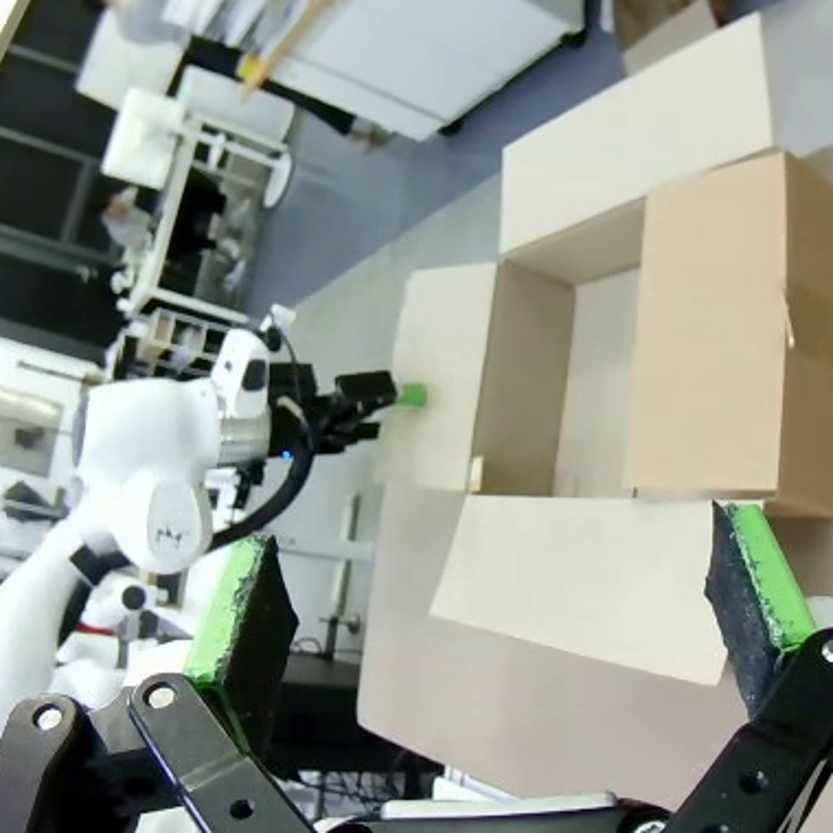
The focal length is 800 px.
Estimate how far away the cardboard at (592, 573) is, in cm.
62.5
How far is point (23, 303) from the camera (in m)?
4.97
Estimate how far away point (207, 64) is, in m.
4.79
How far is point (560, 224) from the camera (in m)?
0.73
